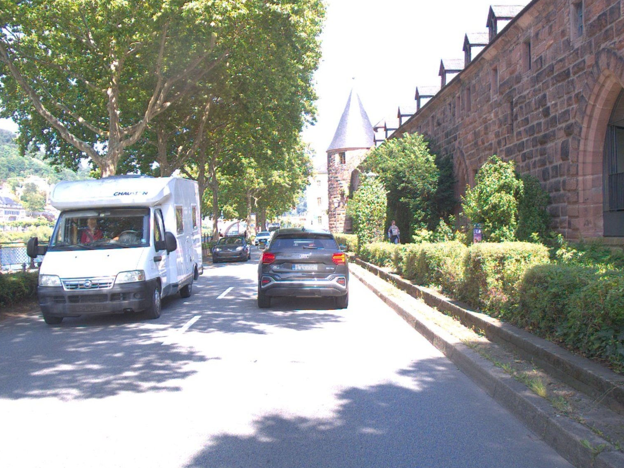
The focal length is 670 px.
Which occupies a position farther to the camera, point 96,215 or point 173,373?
point 96,215

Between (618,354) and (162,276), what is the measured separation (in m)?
8.47

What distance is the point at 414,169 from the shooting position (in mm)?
36401

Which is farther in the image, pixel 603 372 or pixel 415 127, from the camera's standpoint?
pixel 415 127

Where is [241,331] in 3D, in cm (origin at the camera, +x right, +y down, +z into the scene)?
(-106, 141, 1011)

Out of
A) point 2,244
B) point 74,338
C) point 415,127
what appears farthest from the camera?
point 415,127

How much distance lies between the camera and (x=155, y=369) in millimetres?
7385

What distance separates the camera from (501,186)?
2251 centimetres

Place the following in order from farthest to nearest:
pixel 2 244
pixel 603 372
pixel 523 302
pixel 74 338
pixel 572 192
pixel 2 244, pixel 572 192, pixel 74 338, pixel 523 302, pixel 603 372

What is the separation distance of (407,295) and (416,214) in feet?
75.0

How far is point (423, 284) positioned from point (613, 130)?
997 cm

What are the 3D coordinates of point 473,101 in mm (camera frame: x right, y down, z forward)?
(7864, -6181, 32539)

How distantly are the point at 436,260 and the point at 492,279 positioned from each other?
4.30 meters

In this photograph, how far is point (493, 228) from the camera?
25.2 meters

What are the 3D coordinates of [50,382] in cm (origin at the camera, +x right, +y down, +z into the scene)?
(-271, 147, 692)

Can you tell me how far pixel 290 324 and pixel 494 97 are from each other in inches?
846

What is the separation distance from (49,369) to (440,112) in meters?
34.5

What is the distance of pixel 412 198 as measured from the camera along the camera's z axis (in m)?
36.6

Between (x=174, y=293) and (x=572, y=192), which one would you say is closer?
(x=174, y=293)

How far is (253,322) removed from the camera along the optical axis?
11.0 meters

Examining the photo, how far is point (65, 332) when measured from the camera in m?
10.8

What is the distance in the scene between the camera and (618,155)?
20794mm

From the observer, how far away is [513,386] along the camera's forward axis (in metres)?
5.93
